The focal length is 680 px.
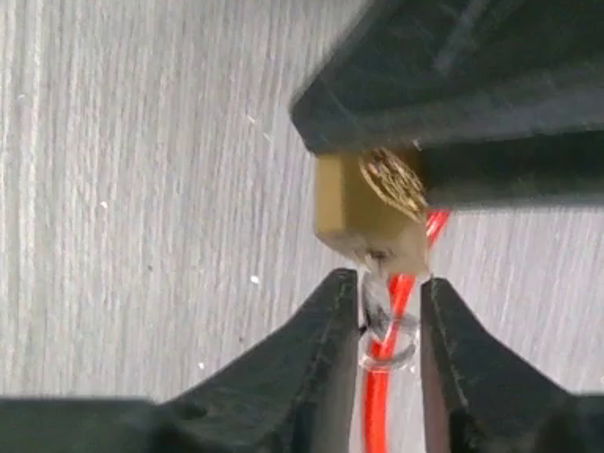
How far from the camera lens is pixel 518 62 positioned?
4.39 inches

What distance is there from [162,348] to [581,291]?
0.828 ft

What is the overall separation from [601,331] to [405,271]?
32.8cm

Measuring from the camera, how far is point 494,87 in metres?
0.113

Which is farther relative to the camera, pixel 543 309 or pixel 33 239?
pixel 543 309

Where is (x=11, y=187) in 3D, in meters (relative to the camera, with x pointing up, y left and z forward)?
(0.016, 0.115, 0.291)

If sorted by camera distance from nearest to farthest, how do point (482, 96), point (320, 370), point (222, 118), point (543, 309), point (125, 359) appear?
point (320, 370), point (482, 96), point (222, 118), point (125, 359), point (543, 309)

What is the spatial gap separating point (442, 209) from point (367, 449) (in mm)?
251

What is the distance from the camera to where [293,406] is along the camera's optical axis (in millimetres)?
77

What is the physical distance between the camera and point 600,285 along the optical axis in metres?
0.414

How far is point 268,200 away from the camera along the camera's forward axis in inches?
12.87

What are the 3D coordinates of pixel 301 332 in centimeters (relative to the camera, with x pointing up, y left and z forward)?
(-1.6, 0.0, 10.7)

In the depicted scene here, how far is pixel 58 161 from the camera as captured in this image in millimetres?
293

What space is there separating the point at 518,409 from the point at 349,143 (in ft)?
0.241

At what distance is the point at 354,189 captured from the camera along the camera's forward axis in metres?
0.141

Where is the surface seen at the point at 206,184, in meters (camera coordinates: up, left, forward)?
(0.019, 0.042, 0.315)

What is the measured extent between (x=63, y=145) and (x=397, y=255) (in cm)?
18.9

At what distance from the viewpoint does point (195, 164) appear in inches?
12.25

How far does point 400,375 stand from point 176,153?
0.178m

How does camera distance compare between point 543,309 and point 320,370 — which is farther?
point 543,309

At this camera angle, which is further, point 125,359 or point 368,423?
point 368,423

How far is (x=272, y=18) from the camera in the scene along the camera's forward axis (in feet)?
0.987

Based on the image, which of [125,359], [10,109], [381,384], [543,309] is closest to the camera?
[10,109]
